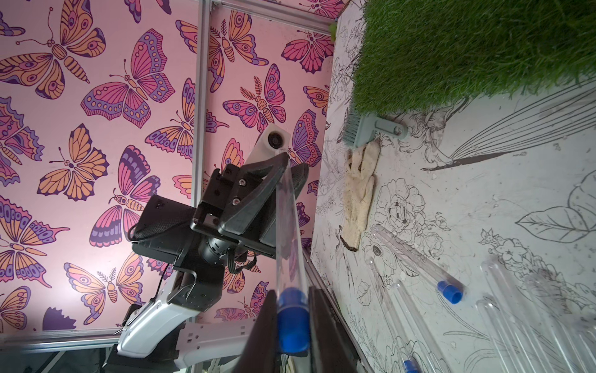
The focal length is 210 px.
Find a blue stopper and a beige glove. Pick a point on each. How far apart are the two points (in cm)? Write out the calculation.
Blue stopper: at (452, 293), depth ~ 22.6 cm
Beige glove: at (361, 163), depth ~ 41.8 cm
Difference in the image plane ~ 15.0 cm
Depth difference = 41.8 - 22.6 = 19.2 cm
Straight-line distance = sqrt(difference in the image plane**2 + depth difference**2) = sqrt(15.0**2 + 19.2**2) = 24.4 cm
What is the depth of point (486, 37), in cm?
19.0
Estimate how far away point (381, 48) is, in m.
0.333
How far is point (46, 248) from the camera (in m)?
0.640
